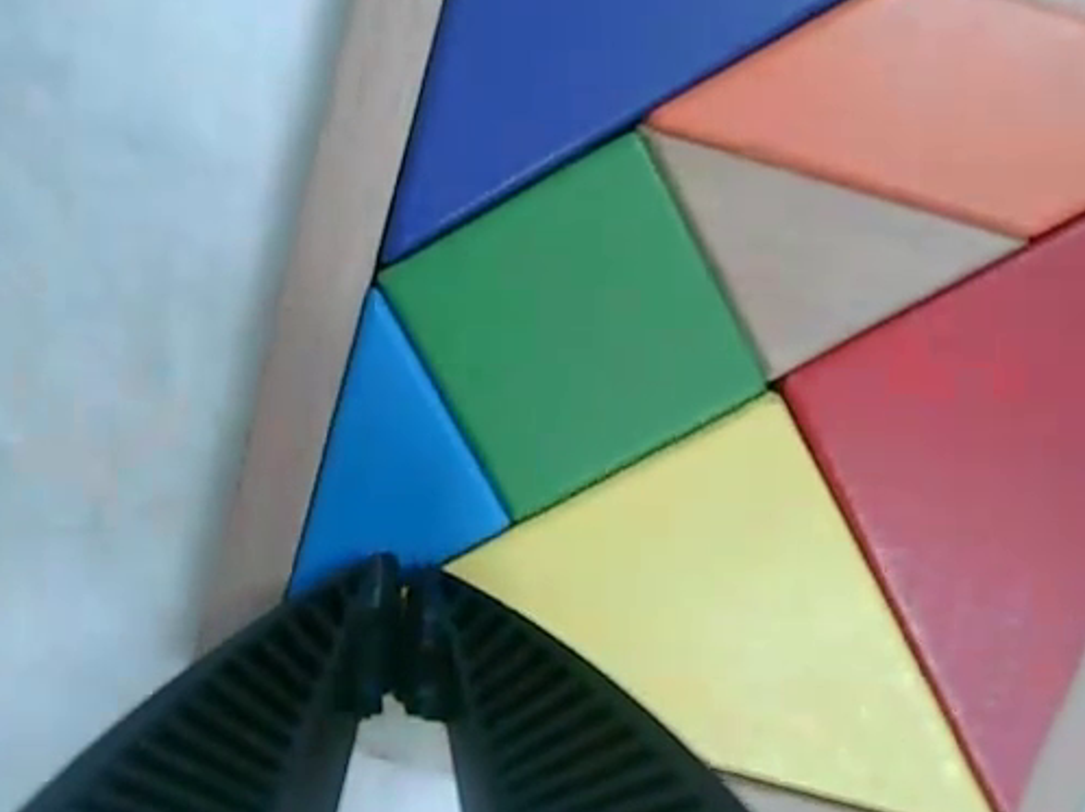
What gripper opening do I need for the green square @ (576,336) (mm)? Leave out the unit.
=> 36
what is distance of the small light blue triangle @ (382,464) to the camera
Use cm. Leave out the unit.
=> 12.5
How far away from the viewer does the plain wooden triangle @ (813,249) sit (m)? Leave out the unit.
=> 0.119
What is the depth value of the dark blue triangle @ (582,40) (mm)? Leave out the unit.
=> 114
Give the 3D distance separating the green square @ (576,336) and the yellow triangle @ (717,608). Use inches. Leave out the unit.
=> 1.6
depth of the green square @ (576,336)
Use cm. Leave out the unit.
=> 12.1
